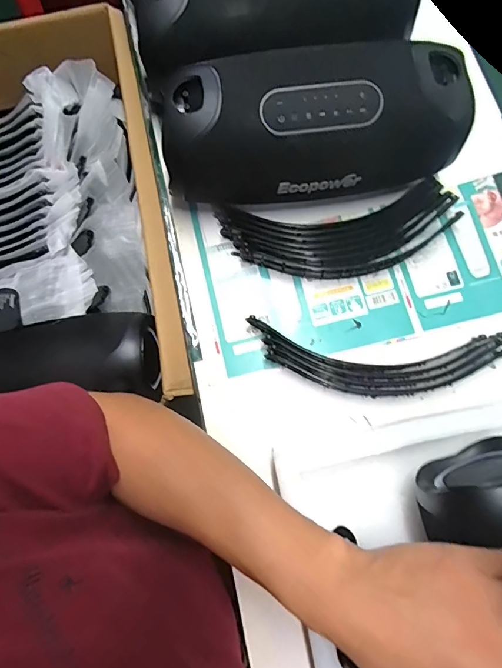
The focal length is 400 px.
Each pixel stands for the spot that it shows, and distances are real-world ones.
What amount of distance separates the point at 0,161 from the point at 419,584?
73.0cm

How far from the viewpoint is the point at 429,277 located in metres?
0.446

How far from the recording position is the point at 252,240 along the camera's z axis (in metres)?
0.430

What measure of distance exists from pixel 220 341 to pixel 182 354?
0.205 ft

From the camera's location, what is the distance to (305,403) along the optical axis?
425mm

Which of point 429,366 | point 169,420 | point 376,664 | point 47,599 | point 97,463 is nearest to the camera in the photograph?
point 47,599

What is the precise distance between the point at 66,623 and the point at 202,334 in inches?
10.92

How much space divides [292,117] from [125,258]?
308mm

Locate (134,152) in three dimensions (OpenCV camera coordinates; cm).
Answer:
(-15.1, -23.6, 52.4)

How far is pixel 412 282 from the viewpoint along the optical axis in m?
0.446

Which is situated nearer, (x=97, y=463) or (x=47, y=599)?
(x=47, y=599)

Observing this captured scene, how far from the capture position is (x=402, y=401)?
0.418 m

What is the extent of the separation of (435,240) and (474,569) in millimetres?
330

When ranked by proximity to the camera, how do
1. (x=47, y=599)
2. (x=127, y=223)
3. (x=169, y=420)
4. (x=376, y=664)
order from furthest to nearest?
(x=127, y=223)
(x=169, y=420)
(x=376, y=664)
(x=47, y=599)

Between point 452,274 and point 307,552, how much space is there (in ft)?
1.082

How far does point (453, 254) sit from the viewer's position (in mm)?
449

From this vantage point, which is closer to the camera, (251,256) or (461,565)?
(461,565)

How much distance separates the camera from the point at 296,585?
263 millimetres

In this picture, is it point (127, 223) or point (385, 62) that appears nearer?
point (385, 62)

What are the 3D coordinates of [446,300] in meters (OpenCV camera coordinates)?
(0.213, -0.036, 0.440)

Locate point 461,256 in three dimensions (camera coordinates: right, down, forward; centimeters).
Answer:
(23.4, -8.6, 44.9)

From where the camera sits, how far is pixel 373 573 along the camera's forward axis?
0.262m

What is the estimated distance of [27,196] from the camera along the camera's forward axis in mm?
580
